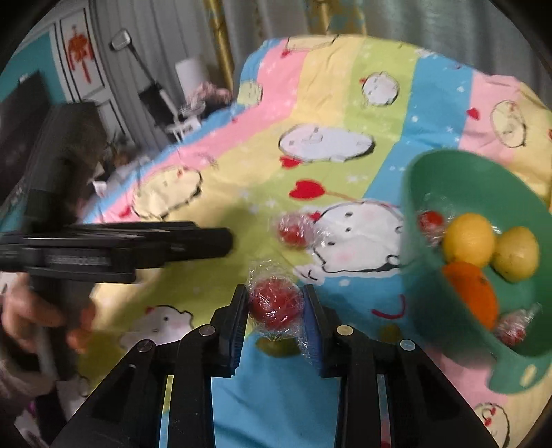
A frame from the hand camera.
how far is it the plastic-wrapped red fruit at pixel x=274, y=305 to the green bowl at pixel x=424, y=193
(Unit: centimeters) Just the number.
16.8
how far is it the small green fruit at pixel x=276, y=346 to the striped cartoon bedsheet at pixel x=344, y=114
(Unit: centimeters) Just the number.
43.8
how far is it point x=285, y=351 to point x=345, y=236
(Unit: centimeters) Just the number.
11.9
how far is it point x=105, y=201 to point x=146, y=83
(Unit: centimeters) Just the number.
146.7
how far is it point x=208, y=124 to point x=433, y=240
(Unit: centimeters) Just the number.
51.6
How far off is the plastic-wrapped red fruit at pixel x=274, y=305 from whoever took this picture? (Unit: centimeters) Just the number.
11.1
